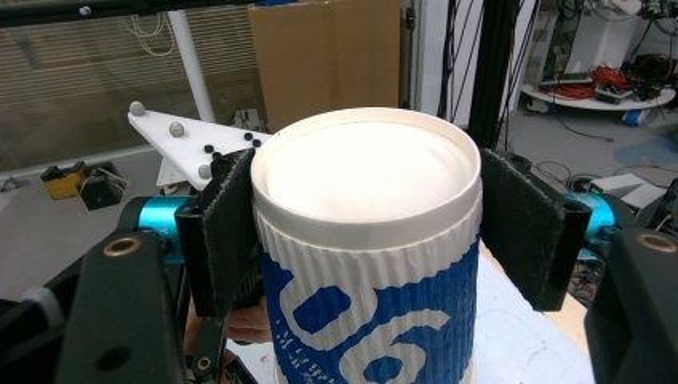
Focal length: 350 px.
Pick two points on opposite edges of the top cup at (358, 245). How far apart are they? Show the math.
True size ≈ 5.4 cm
Edge pixels: (263, 245), (477, 245)
Apparent size = 477 - 263 = 214 px
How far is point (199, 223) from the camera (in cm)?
7.0
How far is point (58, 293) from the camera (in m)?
0.07
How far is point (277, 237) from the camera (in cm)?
8.2
